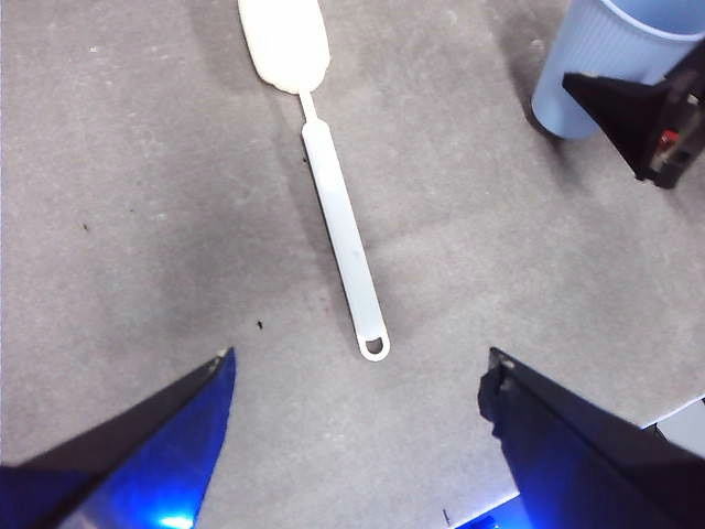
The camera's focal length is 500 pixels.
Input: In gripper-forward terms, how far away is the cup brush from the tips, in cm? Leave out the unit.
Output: 20.5
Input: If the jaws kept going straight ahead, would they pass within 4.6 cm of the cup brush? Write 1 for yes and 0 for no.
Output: 1
